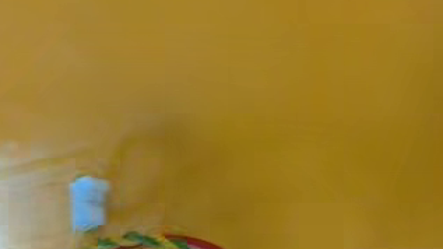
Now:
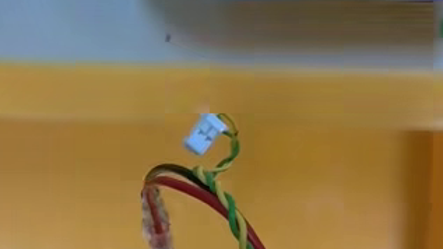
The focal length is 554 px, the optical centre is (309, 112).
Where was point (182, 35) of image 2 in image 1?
out of view
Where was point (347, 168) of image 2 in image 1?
out of view
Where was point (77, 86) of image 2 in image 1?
out of view
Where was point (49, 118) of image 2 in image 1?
out of view
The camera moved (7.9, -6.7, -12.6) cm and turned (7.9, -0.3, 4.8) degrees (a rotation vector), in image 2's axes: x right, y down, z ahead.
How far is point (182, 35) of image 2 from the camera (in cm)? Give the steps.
Match in image 1: out of view, so can't triangulate
Depth ≈ 22.2 cm
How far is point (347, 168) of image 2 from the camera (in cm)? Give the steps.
Match in image 1: out of view, so can't triangulate
Depth ≈ 22.3 cm
